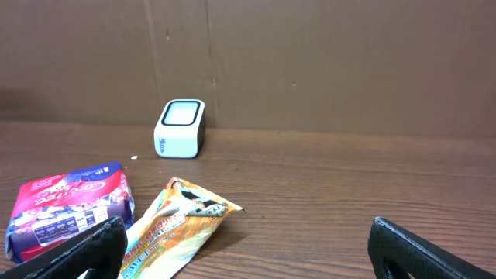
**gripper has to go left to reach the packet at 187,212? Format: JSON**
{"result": true}

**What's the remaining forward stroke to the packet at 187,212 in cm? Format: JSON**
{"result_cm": 16.1}

